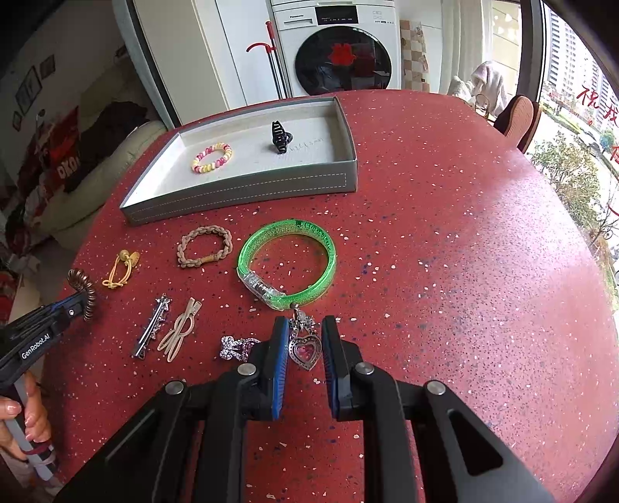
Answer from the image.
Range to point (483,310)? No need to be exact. ~0.14 metres
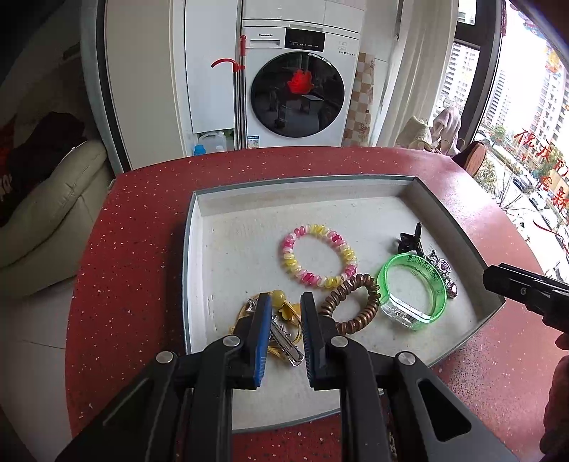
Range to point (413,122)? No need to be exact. ~0.72 metres
